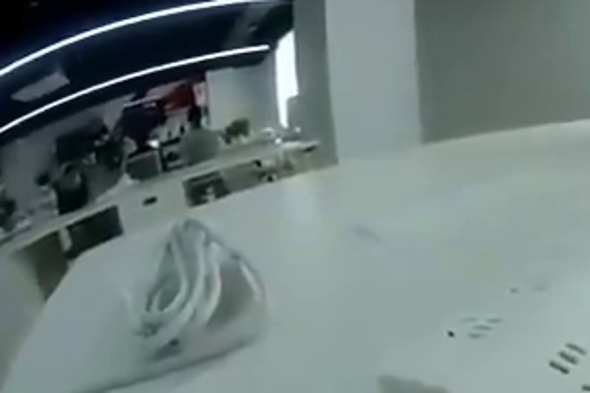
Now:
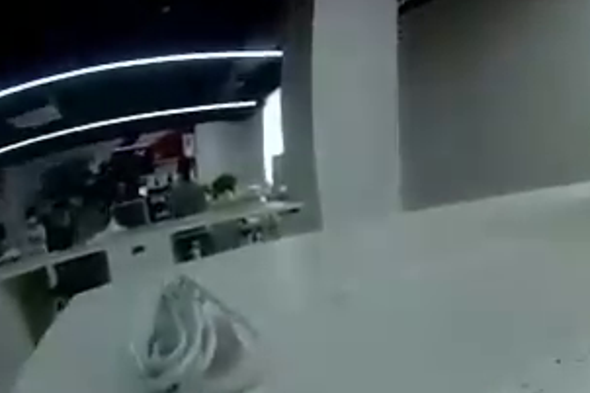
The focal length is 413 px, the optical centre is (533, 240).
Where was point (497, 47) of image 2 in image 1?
out of view
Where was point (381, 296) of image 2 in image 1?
[405, 229]
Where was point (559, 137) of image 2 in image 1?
[582, 73]
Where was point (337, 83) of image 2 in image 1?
[351, 20]
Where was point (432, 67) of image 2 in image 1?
[450, 3]
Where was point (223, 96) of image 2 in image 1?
[234, 42]
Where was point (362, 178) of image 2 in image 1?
[379, 115]
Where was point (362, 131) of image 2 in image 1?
[379, 68]
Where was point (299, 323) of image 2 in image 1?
[314, 263]
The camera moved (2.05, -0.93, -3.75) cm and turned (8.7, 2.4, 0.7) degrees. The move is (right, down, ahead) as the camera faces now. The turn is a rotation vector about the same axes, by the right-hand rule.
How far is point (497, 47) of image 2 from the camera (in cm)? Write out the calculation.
Same point in image 1: out of view, so can't triangulate
Depth ~ 287.8 cm
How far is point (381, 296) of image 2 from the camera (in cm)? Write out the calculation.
Same point in image 1: (405, 229)
Lens distortion: too large to triangulate
Depth ~ 41.4 cm
